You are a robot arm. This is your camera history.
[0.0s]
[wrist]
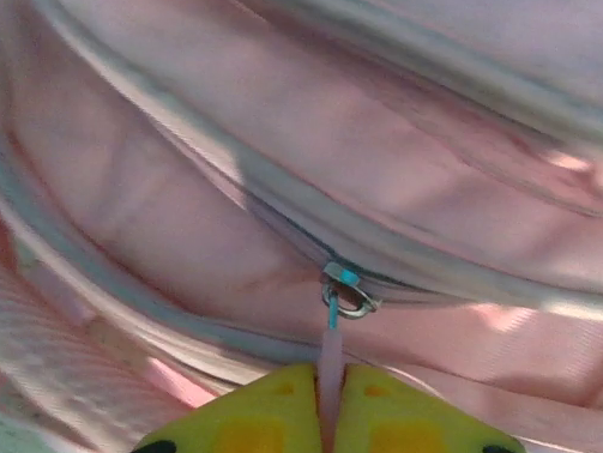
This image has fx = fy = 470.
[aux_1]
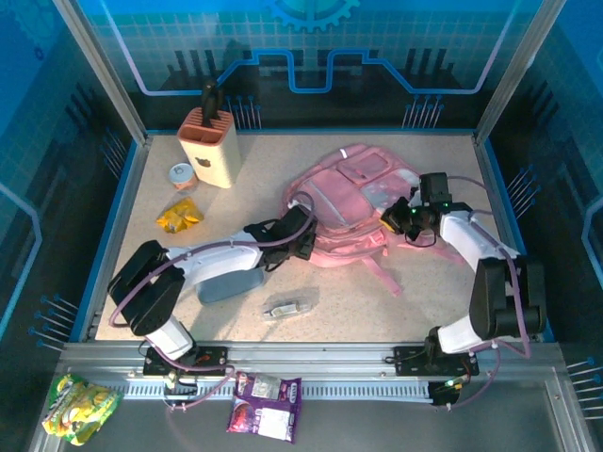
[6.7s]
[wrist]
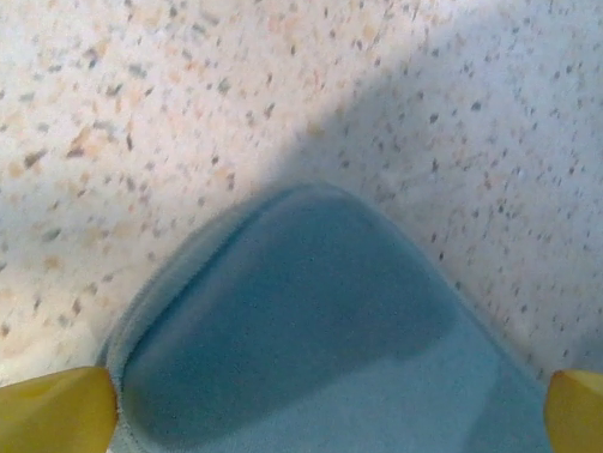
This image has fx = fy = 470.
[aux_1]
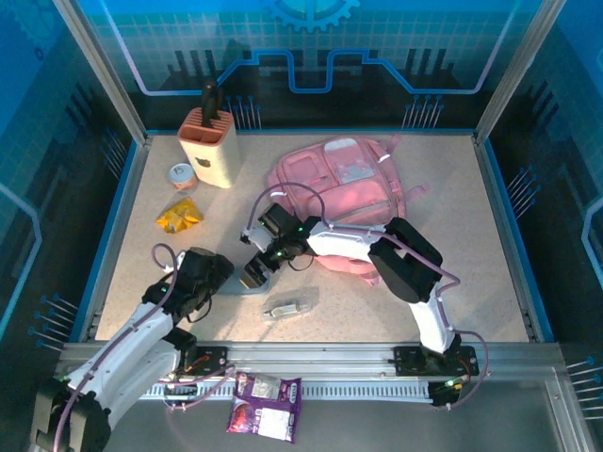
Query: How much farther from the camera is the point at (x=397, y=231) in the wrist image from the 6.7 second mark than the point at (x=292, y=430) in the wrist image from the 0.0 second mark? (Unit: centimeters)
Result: 7.9
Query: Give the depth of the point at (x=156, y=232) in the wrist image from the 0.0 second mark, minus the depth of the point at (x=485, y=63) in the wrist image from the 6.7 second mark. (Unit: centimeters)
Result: -2.8
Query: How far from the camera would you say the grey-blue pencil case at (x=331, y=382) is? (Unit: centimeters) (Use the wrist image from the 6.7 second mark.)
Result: 13.7
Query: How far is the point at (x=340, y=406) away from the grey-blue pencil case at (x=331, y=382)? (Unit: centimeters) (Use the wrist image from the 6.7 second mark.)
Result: 0.9
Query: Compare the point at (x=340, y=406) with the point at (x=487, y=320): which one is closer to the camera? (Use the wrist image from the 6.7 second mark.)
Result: point at (x=340, y=406)
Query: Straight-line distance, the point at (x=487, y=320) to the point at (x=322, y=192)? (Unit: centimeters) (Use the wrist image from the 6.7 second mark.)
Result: 8.1
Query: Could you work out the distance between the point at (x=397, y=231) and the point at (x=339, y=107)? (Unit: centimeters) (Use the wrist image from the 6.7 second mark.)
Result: 4.2
